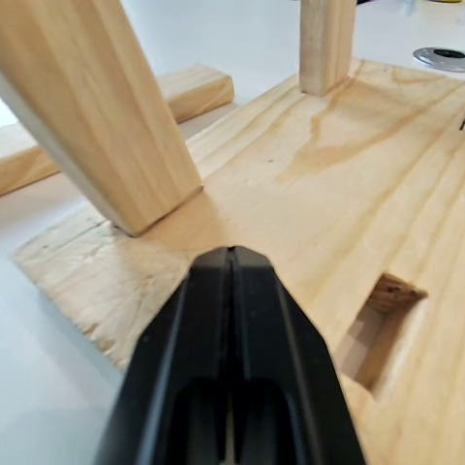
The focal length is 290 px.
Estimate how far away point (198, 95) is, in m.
0.217
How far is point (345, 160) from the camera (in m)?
0.140
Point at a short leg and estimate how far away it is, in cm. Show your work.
Pixel: (87, 108)
Endpoints: (24, 126), (133, 32)
Size in pixels = sqrt((133 - 24)**2 + (126 - 32)**2) = 144 px
Actual size ~ 4.5 cm
Depth = focal length * actual size / size in pixels = 290 * 4.5 / 144 = 9.1 cm
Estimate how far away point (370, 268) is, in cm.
10.1
